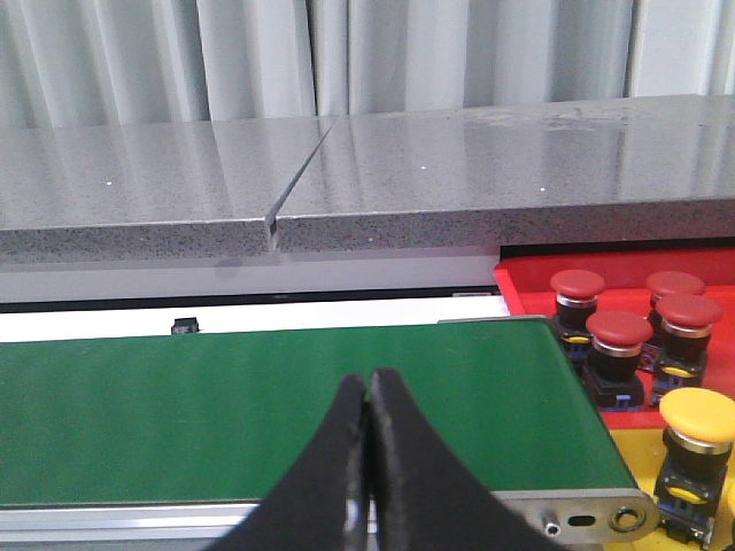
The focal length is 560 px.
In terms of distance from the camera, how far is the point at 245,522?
0.066 m

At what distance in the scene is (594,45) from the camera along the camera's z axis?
109.9 cm

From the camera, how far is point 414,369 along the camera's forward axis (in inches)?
13.42

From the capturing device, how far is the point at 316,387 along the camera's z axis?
1.085 feet

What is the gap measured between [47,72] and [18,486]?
43.47 inches

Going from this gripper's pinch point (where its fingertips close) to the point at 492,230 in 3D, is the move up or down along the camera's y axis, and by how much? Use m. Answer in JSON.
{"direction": "up", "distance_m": 0.062}

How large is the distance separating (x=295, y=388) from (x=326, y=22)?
2.951ft

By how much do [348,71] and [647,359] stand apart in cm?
85.0

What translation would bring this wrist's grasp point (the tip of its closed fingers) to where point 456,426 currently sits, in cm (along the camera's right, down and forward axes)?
(4.5, 5.3, 17.6)

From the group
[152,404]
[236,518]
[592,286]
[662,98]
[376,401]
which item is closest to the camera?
[376,401]

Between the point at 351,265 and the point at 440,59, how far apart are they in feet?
2.278

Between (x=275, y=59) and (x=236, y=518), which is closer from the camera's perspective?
(x=236, y=518)

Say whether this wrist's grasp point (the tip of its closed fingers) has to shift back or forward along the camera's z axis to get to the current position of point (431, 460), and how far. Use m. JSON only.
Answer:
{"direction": "back", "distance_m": 0.037}

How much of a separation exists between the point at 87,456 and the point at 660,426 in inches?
12.60

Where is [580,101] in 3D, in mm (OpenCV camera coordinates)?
(408, -303, 1073)

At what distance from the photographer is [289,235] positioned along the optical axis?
0.546 meters

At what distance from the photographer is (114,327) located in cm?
56.2

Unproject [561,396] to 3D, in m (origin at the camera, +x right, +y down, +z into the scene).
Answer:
(0.108, 0.073, 0.310)

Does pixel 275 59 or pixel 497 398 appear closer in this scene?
pixel 497 398

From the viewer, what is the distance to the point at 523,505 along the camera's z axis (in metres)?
0.248

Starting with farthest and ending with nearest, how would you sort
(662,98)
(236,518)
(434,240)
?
(662,98)
(434,240)
(236,518)

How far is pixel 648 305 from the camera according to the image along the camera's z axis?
523 millimetres

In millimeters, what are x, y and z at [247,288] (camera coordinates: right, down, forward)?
(-122, 28, 590)

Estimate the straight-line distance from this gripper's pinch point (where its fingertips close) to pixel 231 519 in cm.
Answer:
17.7

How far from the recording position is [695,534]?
0.292 m

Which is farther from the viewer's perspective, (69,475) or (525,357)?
(525,357)

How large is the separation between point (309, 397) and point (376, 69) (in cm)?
92.1
